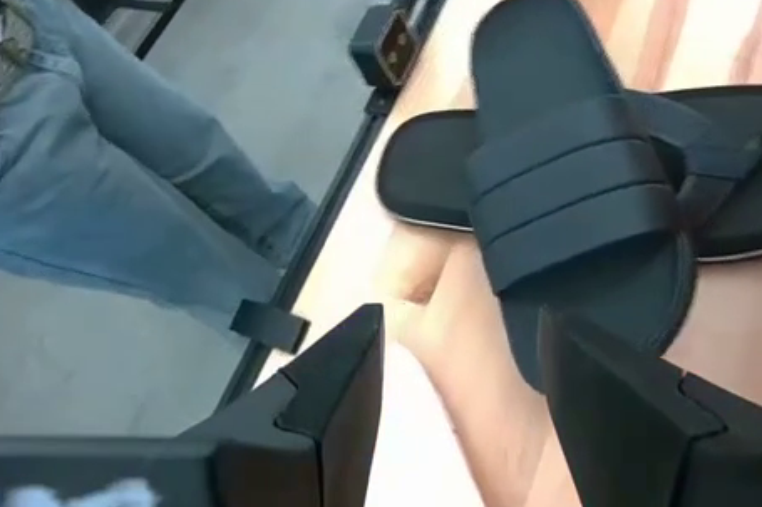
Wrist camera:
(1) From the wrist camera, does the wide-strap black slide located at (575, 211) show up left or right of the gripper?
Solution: Right, I think.
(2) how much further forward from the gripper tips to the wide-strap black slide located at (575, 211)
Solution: 12.5 cm.
